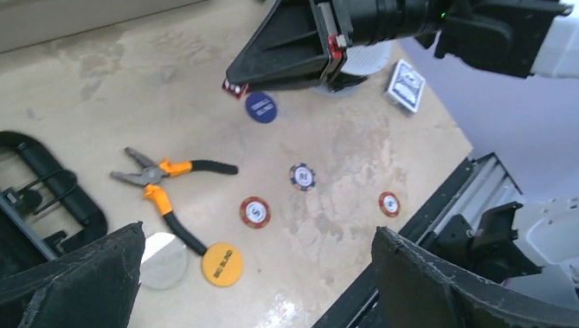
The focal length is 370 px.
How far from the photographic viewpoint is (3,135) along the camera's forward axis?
0.332 m

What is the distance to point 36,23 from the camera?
355mm

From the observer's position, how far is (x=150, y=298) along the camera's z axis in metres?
0.365

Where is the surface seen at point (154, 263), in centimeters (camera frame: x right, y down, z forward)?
(-13.9, 10.3, 37.6)

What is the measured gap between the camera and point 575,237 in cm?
39.3

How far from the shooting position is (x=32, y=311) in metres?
0.076

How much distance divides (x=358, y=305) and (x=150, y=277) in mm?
265

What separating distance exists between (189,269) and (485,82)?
61.4cm

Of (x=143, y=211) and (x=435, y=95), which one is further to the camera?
(x=435, y=95)

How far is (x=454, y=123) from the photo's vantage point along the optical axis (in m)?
0.737

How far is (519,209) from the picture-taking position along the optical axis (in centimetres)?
46.4

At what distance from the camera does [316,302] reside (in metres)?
0.452

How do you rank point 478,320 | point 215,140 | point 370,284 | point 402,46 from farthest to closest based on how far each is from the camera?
point 402,46
point 370,284
point 215,140
point 478,320

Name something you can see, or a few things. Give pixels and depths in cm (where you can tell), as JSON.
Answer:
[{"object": "clear disc", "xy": [164, 260]}, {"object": "card deck", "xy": [405, 86], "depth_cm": 67.4}, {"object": "case handle", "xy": [60, 180], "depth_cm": 34.6}]

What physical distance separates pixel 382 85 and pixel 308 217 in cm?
31.1

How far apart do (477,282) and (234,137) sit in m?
0.413

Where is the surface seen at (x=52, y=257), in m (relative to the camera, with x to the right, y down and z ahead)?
(-0.194, 0.077, 0.295)

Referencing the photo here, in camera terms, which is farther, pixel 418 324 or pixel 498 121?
pixel 498 121
